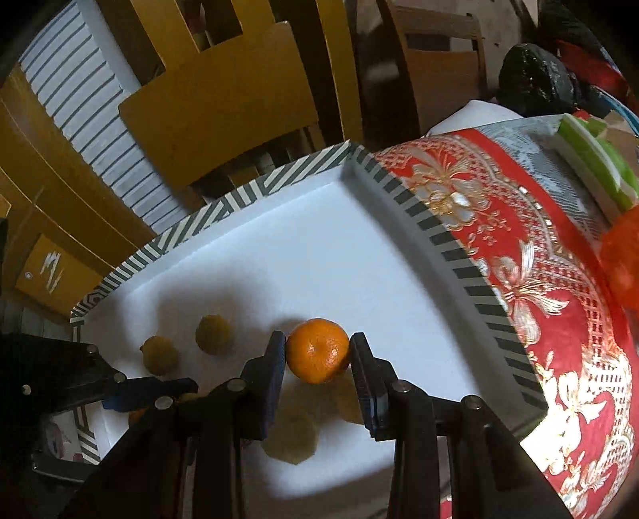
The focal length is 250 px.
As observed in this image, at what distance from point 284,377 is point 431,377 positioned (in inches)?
3.43

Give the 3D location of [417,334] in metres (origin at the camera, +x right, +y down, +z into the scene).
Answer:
(0.061, 0.035, 0.134)

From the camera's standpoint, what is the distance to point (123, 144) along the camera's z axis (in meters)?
0.37

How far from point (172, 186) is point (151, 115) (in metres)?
0.18

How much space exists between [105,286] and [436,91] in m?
0.77

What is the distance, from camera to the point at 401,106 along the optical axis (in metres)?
0.52

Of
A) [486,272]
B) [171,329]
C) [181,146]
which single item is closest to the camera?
[486,272]

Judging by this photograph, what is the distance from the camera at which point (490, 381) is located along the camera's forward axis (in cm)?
10.7

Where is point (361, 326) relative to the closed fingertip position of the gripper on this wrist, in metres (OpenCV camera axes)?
(0.027, -0.006, 0.014)

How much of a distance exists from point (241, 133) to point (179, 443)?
1.797 ft

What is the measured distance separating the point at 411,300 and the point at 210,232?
162 mm

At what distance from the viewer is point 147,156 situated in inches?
15.45

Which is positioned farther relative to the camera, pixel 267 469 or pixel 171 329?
pixel 171 329

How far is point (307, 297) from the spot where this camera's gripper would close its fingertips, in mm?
38

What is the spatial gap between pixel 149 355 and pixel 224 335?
0.206 feet

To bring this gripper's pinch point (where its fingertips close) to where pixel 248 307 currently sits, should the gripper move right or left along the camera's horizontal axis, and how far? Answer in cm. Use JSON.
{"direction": "left", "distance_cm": 4.7}

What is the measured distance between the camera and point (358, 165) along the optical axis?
0.18 m

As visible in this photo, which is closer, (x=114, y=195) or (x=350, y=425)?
(x=350, y=425)

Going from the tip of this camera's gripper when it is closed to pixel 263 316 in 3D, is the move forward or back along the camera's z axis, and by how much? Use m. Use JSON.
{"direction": "forward", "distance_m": 0.029}

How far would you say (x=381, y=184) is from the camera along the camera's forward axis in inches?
6.35

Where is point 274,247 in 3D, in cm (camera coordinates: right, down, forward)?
(-3.1, -2.1, 18.1)

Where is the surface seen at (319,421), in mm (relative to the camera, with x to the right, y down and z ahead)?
(2, 84, 123)

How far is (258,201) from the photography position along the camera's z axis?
0.18m

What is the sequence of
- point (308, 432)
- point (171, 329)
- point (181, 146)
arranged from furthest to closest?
point (181, 146)
point (171, 329)
point (308, 432)

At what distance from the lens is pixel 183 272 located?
19.0 centimetres

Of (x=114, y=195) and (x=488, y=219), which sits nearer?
(x=488, y=219)

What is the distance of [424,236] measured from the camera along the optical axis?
0.14 metres
